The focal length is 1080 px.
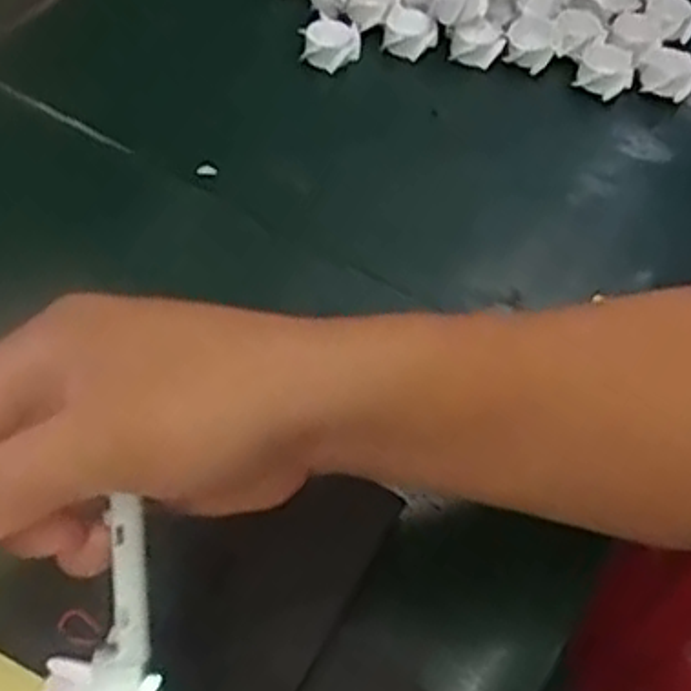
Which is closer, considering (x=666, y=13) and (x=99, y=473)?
(x=99, y=473)

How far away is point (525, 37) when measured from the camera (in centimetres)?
58.9

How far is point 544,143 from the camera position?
1.864 ft

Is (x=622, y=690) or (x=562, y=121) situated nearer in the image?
(x=562, y=121)

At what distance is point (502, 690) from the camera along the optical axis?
14.89 inches

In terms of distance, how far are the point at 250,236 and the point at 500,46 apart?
18.3cm

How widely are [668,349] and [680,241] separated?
18.5cm

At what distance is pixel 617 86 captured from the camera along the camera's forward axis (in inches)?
22.76

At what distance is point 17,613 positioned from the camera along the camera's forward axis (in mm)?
372

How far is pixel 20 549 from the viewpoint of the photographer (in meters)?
0.32

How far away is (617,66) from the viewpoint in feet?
1.89

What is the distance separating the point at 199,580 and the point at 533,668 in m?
0.13

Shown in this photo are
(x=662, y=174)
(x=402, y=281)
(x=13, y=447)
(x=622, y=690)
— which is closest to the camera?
(x=13, y=447)

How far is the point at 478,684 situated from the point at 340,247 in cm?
21.2

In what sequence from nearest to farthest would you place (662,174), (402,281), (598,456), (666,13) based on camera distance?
1. (598,456)
2. (402,281)
3. (662,174)
4. (666,13)

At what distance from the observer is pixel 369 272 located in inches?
19.54

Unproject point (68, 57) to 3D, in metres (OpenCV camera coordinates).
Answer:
(-0.154, -0.160, 0.592)

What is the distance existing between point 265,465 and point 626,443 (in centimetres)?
11.8

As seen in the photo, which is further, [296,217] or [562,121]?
[562,121]

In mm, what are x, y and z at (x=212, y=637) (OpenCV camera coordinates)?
(-43, 94, 346)

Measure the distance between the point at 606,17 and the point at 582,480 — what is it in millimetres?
336

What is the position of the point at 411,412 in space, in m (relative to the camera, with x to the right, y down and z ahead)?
(0.020, 0.020, 0.328)

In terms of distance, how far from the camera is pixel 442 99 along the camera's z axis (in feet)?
1.92
